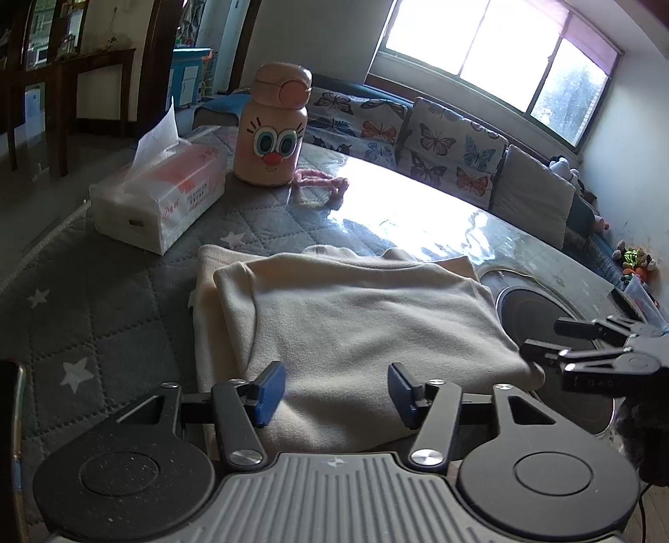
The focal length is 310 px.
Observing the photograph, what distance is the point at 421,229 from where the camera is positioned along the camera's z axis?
1.319 ft

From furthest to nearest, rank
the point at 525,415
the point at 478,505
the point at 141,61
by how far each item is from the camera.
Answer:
1. the point at 141,61
2. the point at 525,415
3. the point at 478,505

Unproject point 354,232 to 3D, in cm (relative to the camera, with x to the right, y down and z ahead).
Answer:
(1.9, -6.9, 34.5)

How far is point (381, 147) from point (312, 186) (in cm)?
130.5

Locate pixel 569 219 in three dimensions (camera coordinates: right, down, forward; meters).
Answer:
(1.607, -0.520, 1.670)

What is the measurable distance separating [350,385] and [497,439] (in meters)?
0.119

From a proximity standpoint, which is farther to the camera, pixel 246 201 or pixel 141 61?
pixel 141 61

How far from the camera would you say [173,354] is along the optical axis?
7.04 inches

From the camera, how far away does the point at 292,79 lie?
272mm

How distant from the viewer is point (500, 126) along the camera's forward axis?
81.30 inches

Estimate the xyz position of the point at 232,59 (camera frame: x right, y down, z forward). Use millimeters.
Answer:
(-1243, -2768, 2747)

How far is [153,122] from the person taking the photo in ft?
6.206

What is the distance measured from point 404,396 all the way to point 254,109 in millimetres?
332

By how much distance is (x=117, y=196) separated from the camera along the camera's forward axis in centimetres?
19.6

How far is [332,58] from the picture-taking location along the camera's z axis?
1.477 meters

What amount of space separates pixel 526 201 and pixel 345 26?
153.2 centimetres

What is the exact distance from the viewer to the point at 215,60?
2.693 m

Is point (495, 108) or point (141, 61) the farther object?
point (495, 108)

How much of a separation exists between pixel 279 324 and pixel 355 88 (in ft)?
5.804

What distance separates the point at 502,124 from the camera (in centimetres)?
205.2

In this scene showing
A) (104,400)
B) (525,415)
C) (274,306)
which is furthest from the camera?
(274,306)

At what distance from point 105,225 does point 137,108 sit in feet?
7.992
